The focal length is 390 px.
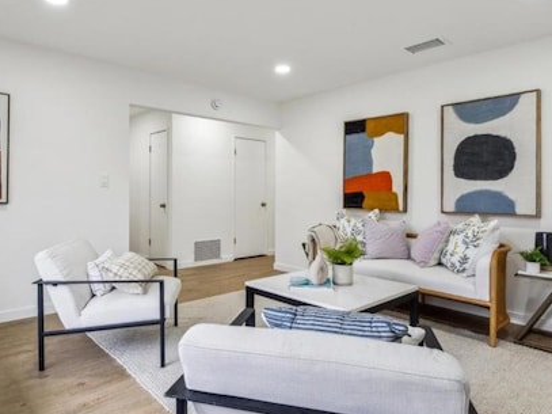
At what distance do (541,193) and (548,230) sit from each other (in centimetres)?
31

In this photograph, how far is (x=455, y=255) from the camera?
3.54m

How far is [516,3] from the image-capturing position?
2904 mm

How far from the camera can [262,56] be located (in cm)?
378

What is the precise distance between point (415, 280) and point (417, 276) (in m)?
0.04

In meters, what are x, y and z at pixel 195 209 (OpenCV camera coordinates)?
(-1.32, 0.05, 6.13)

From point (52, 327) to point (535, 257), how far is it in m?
3.92

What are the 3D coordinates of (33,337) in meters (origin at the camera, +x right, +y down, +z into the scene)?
(-1.91, 1.02, 2.82)

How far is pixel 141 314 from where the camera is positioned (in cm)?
246

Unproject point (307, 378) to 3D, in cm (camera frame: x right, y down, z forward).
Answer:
(8, 45, 101)

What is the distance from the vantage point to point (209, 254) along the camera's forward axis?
6.29m

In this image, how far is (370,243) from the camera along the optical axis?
4.12 meters

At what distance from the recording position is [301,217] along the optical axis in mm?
5441

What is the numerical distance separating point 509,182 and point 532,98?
0.73 metres

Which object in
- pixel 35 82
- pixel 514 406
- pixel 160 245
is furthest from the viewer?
pixel 160 245

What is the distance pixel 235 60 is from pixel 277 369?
135 inches

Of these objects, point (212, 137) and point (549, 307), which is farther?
point (212, 137)

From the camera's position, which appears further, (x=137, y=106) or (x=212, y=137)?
(x=212, y=137)

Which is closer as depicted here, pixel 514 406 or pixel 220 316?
pixel 514 406

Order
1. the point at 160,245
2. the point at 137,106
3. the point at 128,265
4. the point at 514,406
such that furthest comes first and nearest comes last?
1. the point at 160,245
2. the point at 137,106
3. the point at 128,265
4. the point at 514,406

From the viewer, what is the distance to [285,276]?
3189 mm

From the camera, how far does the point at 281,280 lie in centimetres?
306

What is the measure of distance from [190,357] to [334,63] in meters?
3.63
